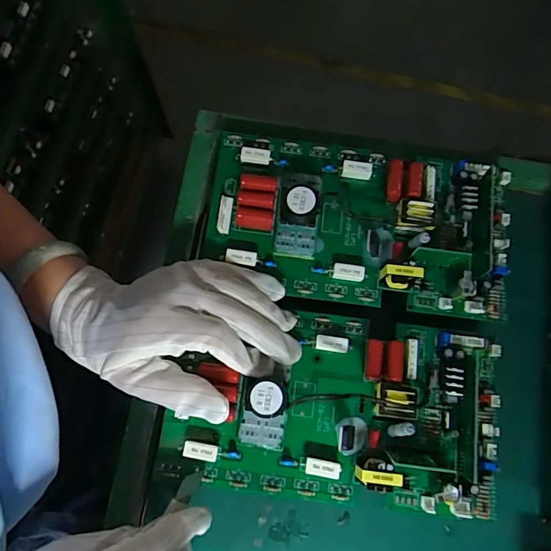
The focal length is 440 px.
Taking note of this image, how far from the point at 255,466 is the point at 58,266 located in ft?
0.652

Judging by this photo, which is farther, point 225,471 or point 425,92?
point 425,92

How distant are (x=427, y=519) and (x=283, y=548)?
0.345 feet

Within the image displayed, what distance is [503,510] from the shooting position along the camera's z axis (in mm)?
318

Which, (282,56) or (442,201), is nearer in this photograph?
(442,201)

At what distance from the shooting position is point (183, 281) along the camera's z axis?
11.33 inches

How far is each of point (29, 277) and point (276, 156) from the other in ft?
0.668

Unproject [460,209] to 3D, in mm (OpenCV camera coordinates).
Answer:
(142, -51, 335)

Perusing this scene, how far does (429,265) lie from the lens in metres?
0.327

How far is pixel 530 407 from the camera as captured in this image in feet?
1.111

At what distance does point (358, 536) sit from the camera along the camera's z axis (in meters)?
0.311

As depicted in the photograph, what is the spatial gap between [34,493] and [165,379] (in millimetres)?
100

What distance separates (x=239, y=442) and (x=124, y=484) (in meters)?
0.086

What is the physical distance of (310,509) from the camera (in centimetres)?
31.5

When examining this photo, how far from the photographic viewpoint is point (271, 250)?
1.080ft

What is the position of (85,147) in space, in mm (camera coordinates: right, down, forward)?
(-417, -280, 956)

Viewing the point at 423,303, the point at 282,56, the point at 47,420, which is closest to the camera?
the point at 47,420

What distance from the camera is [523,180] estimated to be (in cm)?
37.1

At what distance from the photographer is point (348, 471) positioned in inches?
11.54

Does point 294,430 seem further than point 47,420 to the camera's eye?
Yes

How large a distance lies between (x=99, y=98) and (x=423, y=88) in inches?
40.57

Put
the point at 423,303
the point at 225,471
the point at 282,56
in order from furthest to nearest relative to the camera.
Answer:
the point at 282,56 > the point at 423,303 > the point at 225,471

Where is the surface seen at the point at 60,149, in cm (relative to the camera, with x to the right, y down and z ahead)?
(-39.7, -23.3, 80.1)
